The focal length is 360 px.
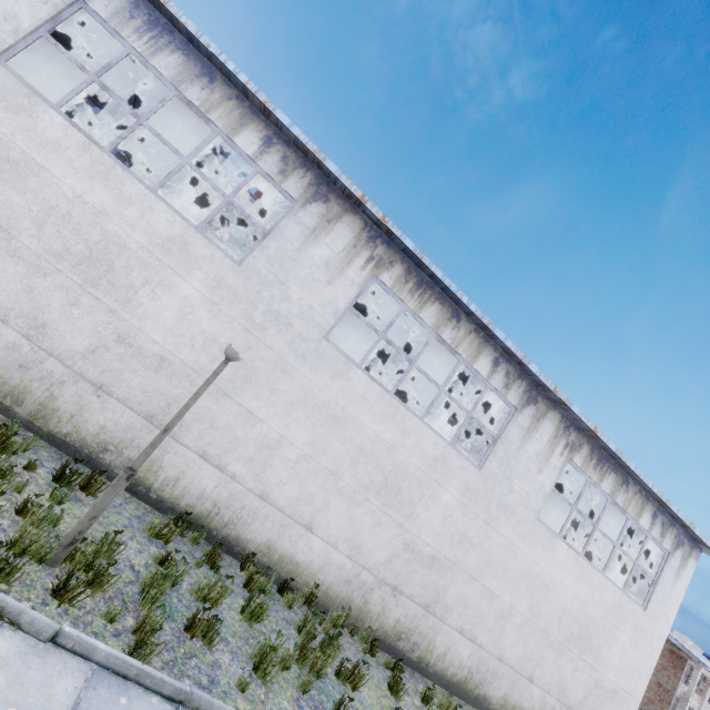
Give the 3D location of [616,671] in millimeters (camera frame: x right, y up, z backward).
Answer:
(8003, -9703, -10875)

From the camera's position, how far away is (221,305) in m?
7.66

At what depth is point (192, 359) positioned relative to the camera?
293 inches

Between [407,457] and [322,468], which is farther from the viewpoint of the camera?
[407,457]

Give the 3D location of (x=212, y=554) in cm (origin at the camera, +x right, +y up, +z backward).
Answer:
(-265, -370, -659)

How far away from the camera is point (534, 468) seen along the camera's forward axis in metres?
10.2

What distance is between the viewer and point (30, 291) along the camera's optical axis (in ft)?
21.7

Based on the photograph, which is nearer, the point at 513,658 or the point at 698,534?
the point at 513,658

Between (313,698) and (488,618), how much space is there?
6.20m

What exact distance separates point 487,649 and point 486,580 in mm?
1787

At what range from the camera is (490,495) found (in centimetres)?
967

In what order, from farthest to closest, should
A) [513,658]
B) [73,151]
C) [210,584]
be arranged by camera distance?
[513,658]
[73,151]
[210,584]

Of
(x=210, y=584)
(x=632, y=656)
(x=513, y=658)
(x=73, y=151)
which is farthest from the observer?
(x=632, y=656)

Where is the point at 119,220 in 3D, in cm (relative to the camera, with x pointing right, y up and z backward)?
(-472, 270, -711)

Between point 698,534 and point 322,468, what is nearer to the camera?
point 322,468

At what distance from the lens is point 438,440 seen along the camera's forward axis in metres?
9.22

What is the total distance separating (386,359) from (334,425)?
12.1m

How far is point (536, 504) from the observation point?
1015 cm

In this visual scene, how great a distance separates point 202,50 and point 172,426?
8039 millimetres

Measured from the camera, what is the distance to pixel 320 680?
583 cm

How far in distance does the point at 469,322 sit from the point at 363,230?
3762mm

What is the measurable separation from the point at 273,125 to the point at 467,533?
11164mm

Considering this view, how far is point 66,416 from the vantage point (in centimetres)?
670
